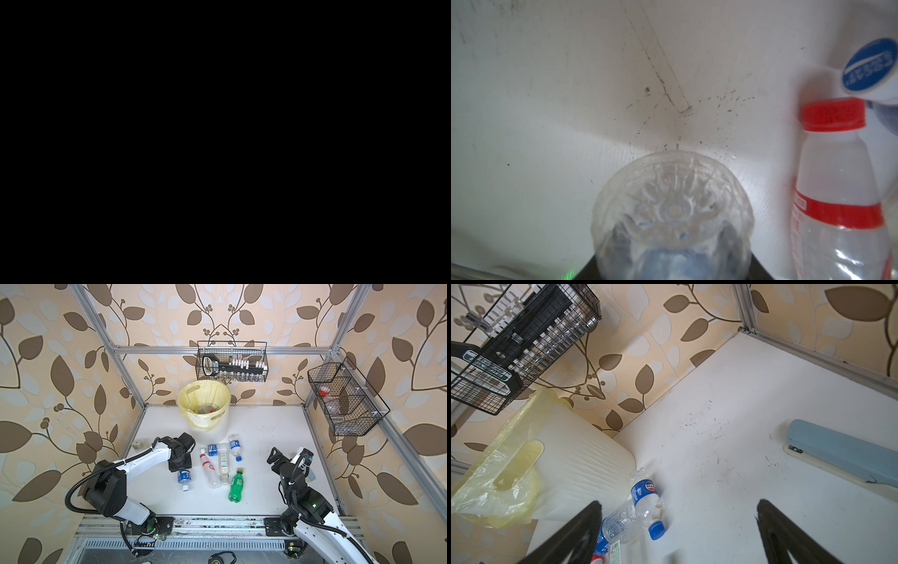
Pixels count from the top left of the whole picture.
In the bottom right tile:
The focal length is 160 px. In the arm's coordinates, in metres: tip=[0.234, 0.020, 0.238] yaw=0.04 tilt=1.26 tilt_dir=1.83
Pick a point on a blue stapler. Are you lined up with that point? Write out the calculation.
Blue stapler: pixel (837, 451)
Spot straight below the gripper: (766, 547)
Gap right in the picture ≈ 0.128 m
Gap up in the picture ≈ 0.083 m
Picture right, in the arm's axes = (cos(yaw), sin(yaw)) = (cos(0.04), sin(0.04)) = (0.999, 0.040)
Picture up, in the arm's axes = (-sin(yaw), cos(yaw)) = (-0.040, 0.999)
Move = gap right × picture right + gap up × picture up = 0.128 × (0.999, 0.040) + 0.083 × (-0.040, 0.999) = (0.125, 0.088) m
New position = tip + move = (0.234, 0.020) + (0.125, 0.088) = (0.359, 0.108) m
Distance to move = √(0.125² + 0.088²) = 0.153 m
Lined up (within 0.02 m)? 0.153 ≥ 0.02, so no
